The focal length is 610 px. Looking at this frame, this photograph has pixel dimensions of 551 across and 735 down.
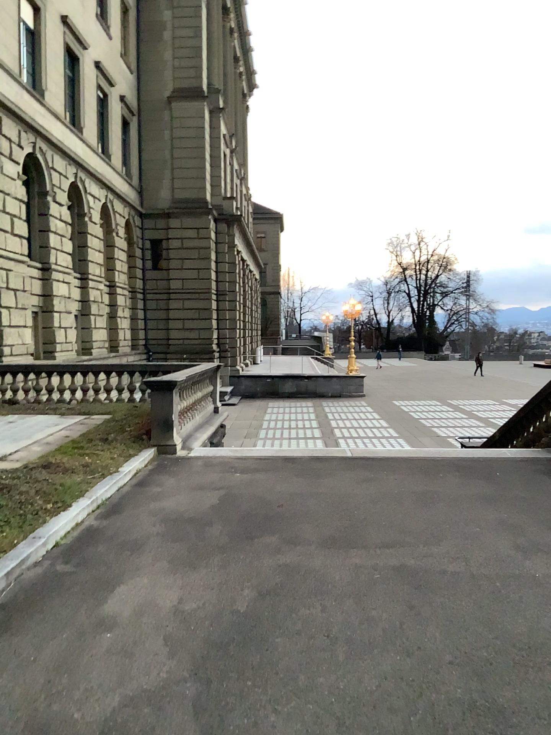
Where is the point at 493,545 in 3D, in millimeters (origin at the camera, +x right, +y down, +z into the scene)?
(1713, 1453, 4762)

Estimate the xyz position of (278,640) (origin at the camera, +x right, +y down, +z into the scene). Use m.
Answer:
(0.02, 1.51, 3.28)

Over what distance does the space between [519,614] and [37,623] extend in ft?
9.24

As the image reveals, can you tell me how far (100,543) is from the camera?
15.7 ft

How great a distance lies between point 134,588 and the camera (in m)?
3.95

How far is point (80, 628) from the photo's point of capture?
11.2 feet

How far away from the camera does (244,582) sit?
13.3 feet

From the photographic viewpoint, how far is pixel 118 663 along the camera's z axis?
9.94ft

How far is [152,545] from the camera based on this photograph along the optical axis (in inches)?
186

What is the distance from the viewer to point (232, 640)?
3275 mm

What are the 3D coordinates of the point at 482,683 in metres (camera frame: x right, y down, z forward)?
(0.99, 1.54, 2.89)

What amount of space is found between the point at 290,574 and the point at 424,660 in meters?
1.30

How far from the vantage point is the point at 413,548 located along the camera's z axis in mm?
4703

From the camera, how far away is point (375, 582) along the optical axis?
13.3ft
